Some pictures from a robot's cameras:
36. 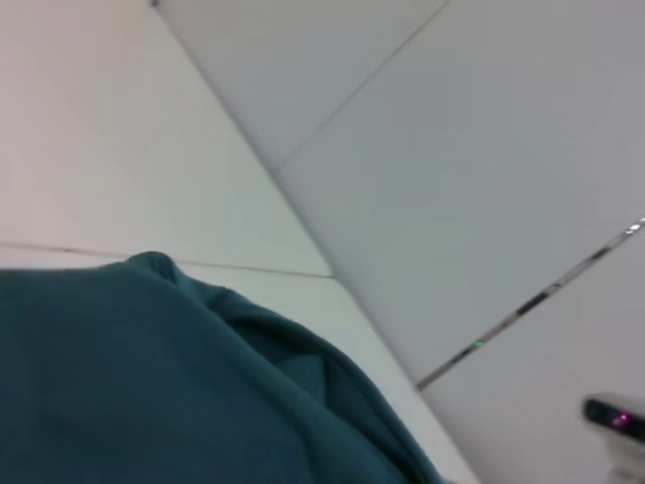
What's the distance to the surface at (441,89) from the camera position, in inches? 33.3 in
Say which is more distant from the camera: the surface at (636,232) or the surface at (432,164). the surface at (432,164)
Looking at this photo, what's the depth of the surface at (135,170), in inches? 24.4 in
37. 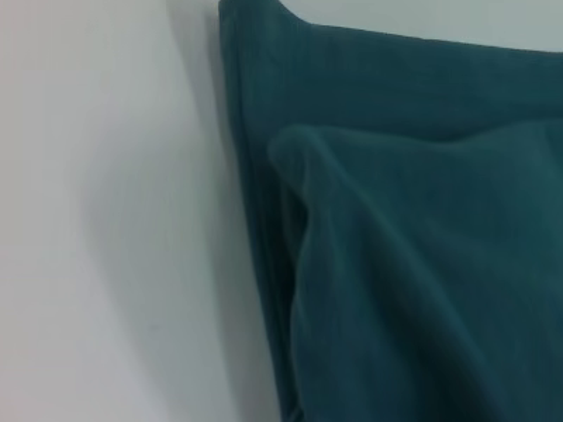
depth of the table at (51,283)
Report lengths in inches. 8.2 in
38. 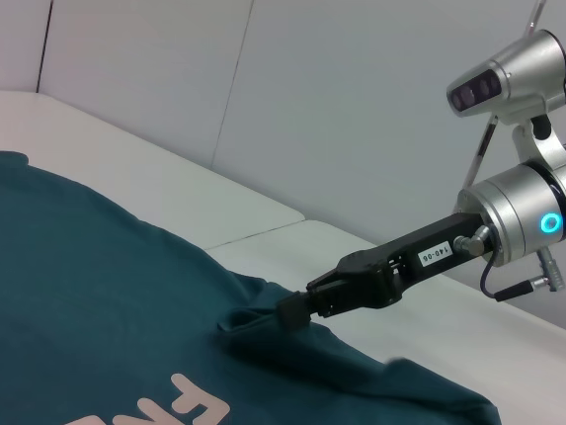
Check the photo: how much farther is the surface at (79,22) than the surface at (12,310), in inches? 24.5 in
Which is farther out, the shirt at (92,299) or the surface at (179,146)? the surface at (179,146)
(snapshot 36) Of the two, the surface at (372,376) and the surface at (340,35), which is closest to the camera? the surface at (372,376)
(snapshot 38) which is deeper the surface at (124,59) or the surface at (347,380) the surface at (124,59)
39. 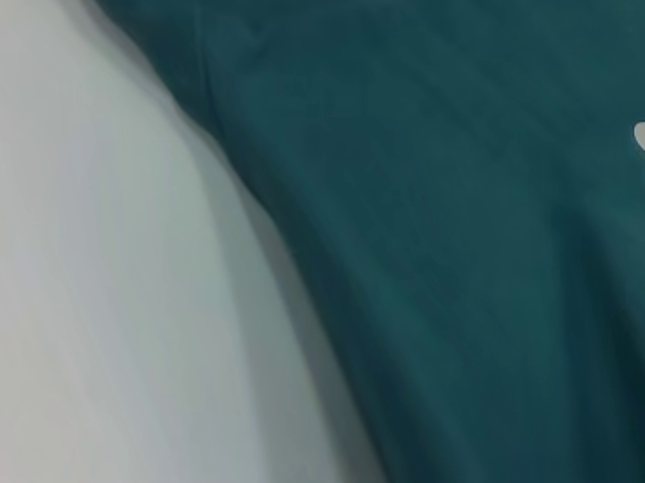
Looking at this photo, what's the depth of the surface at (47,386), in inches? 9.2 in
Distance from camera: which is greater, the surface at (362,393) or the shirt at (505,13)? the shirt at (505,13)
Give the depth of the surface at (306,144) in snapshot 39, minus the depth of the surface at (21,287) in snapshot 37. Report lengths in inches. 4.2 in
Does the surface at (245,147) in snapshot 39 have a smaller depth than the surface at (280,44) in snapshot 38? yep
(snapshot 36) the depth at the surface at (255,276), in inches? 26.5 in
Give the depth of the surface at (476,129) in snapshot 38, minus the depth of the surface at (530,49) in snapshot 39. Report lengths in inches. 15.5 in
